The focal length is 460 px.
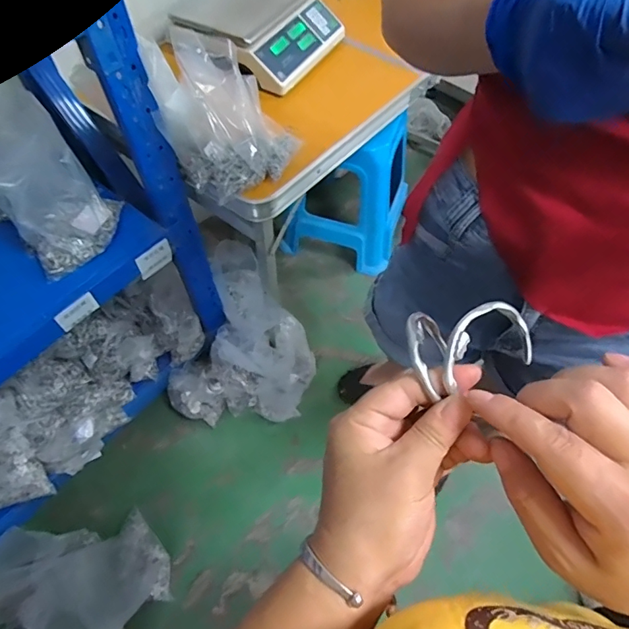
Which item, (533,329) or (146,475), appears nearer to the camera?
(533,329)

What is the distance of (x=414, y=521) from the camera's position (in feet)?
0.709

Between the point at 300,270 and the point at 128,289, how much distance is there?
55.0cm

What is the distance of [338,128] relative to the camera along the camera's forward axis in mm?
1044

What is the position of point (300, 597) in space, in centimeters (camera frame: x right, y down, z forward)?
(-0.7, 13.4, 21.7)

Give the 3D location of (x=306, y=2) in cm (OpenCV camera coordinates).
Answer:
(-2.0, -74.5, 109.3)

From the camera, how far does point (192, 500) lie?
4.049ft

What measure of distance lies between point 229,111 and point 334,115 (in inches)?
13.64

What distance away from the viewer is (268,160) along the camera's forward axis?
869mm

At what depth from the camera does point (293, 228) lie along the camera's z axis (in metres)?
1.606

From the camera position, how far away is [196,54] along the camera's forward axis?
796 millimetres

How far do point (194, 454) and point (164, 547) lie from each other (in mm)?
238

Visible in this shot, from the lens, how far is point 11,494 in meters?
1.063

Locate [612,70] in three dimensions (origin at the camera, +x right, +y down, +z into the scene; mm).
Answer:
(146, -120, 224)

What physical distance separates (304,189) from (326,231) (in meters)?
0.604

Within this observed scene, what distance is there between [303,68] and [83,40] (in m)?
0.540

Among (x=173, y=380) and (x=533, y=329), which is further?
(x=173, y=380)

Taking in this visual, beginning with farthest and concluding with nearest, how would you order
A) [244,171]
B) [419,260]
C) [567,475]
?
[244,171] → [419,260] → [567,475]

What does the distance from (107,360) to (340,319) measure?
2.292 feet

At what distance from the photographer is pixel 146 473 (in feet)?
4.188

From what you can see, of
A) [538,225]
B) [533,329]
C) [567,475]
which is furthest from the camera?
[533,329]

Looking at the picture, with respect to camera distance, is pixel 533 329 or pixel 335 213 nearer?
pixel 533 329

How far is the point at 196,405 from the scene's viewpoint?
4.224 feet
